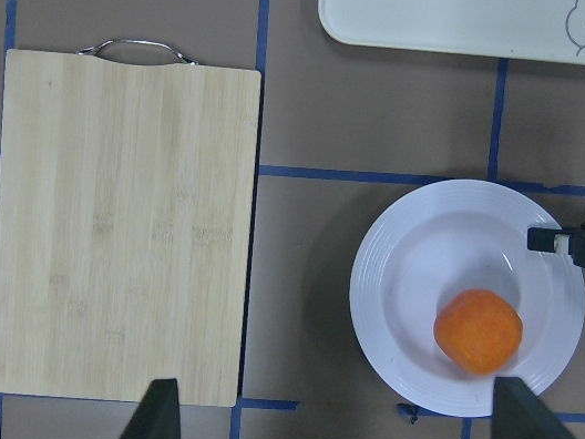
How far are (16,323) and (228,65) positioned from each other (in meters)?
0.322

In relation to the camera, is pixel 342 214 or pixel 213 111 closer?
pixel 213 111

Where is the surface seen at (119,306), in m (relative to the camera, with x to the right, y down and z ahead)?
(-0.167, 0.084, 0.498)

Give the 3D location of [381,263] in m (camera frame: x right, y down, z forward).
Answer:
(0.085, 0.042, 0.494)

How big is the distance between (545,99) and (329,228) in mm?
254

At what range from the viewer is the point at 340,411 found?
537 millimetres

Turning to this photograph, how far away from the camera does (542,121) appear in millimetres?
519

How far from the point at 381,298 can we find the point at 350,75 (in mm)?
220

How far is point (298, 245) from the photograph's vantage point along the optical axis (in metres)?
0.518

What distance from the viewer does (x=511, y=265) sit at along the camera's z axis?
52.3 centimetres

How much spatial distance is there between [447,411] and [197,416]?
25.0cm

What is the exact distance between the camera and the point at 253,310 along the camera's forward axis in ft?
1.711

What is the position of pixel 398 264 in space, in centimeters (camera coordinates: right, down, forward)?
(10.3, 4.4, 50.3)

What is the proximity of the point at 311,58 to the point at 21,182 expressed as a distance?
301mm

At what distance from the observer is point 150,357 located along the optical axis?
0.505 metres

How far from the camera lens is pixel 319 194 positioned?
0.514m

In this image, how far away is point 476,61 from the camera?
509 millimetres

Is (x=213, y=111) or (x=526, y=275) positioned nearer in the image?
(x=213, y=111)

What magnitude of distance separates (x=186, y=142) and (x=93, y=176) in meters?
0.094

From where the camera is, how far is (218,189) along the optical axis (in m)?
0.493
